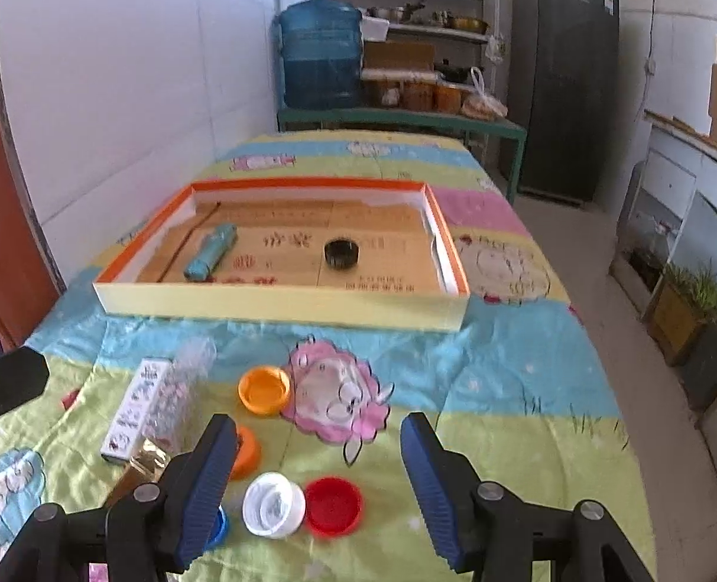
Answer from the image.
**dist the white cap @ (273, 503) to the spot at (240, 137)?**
Approximately 83.0 cm

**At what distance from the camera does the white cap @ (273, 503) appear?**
Approximately 14.8 cm

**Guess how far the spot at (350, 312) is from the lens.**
Approximately 25.7 cm

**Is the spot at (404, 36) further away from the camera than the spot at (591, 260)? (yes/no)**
Yes

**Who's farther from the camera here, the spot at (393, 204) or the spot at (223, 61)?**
The spot at (223, 61)

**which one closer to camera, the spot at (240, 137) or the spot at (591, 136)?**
The spot at (240, 137)

